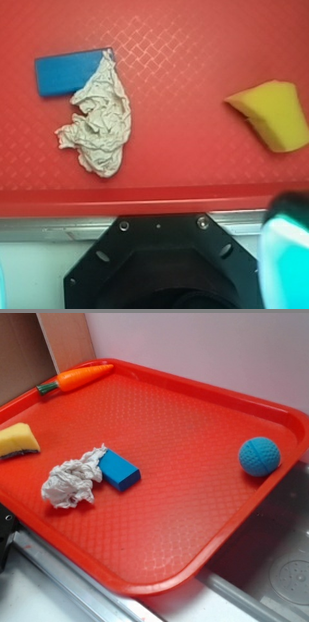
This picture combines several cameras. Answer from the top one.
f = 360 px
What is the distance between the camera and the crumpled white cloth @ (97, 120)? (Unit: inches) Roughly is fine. Around 10 inches
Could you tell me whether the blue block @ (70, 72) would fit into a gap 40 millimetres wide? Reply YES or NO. YES
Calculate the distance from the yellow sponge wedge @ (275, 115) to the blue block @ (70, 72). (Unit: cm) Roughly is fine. Around 16 centimetres
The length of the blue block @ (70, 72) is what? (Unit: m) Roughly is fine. Around 0.05 metres
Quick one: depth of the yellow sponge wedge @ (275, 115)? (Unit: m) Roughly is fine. Around 0.27 metres
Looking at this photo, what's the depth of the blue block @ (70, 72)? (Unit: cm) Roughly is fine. Around 27 centimetres
